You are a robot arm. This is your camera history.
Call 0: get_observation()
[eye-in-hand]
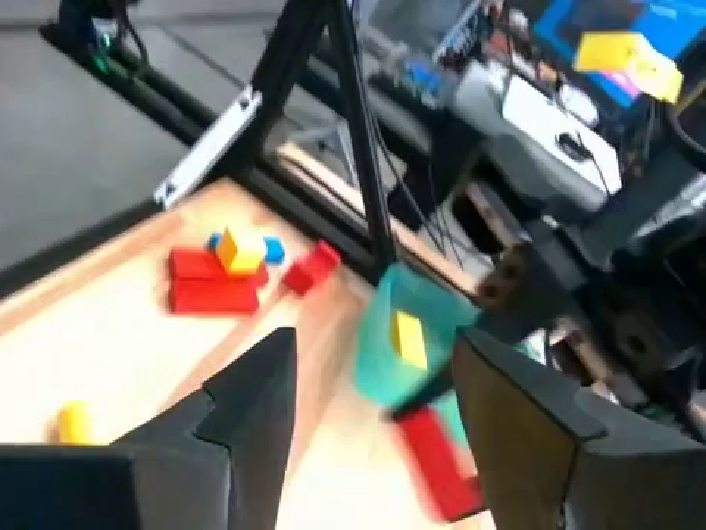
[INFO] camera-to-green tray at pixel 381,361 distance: 16.0in
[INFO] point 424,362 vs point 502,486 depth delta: 14.4in
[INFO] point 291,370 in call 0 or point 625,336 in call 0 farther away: point 625,336 in call 0
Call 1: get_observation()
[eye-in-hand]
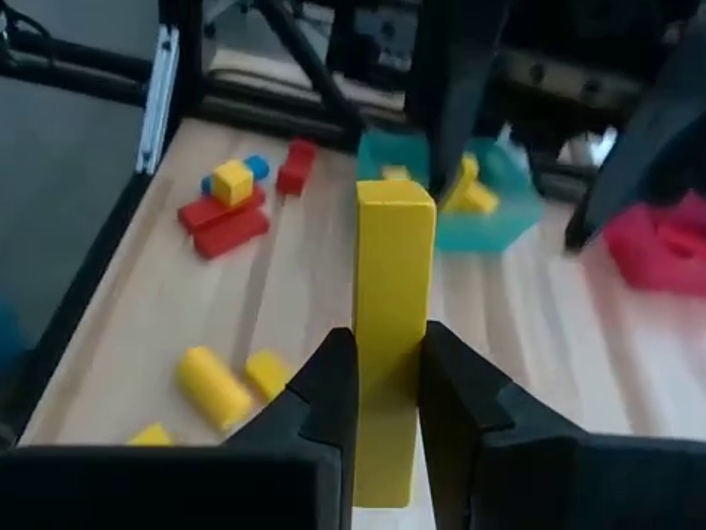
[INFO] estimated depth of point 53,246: 52.4in
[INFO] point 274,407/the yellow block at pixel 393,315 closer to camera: point 274,407
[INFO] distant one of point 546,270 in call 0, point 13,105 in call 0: point 13,105 in call 0
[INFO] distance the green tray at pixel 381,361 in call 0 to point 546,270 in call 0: 10.1in
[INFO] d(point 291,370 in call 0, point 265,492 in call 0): 0.9in
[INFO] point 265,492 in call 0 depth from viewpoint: 3.1in
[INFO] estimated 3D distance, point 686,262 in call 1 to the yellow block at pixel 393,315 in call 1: 22.2in
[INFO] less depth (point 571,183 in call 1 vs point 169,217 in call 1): point 169,217 in call 1
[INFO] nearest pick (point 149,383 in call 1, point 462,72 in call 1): point 462,72 in call 1
